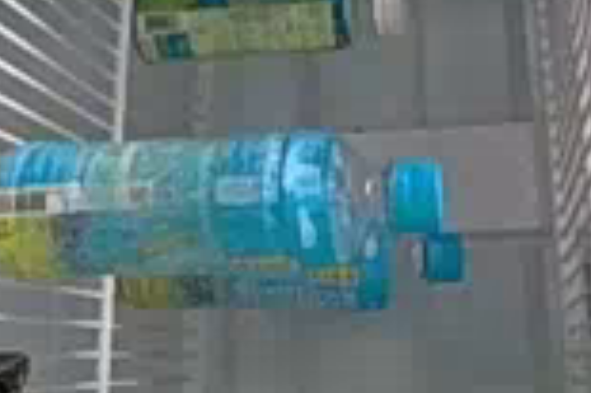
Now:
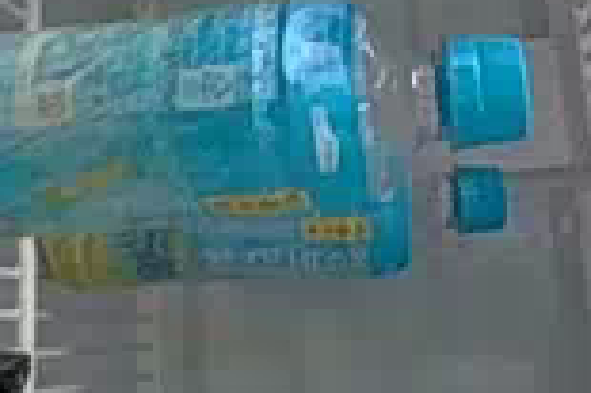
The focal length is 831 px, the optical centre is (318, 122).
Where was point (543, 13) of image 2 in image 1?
[528, 99]
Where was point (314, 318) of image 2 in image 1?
[326, 340]
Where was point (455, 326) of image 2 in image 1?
[439, 353]
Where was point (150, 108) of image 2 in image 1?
[199, 202]
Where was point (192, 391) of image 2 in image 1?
[226, 392]
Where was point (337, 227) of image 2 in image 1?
[333, 274]
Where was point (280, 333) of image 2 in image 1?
[298, 350]
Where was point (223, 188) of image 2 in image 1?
[242, 254]
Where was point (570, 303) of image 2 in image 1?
[532, 340]
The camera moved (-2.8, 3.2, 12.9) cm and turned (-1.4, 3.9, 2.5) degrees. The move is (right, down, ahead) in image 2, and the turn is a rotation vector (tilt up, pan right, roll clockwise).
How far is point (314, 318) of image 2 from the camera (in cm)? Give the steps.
In image 1: (326, 340)
Lens distortion: small
Without the rotation = (326, 340) rotated by (1.4, -3.9, -2.5) degrees = (279, 319)
Shift in x = 279 - 314 = -35 px
Pixels from centre = 279 - 318 = -39 px
Depth = (focal length * move right - pixels from centre * move ahead) / shift = (831 * (-2.8) - (-39) * 12.9) / (-35) = (-2326.8 - (-503.1)) / (-35) = -1823.7 / (-35) = 52.1 cm
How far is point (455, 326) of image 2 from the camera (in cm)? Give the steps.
In image 1: (439, 353)
Lens distortion: small
Without the rotation = (439, 353) rotated by (1.4, -3.9, -2.5) degrees = (390, 325)
Shift in x = 390 - 455 = -65 px
Pixels from centre = 390 - 318 = 72 px
Depth = (focal length * move right - pixels from centre * move ahead) / shift = (831 * (-2.8) - 72 * 12.9) / (-65) = (-2326.8 - 928.8) / (-65) = -3255.6 / (-65) = 50.1 cm
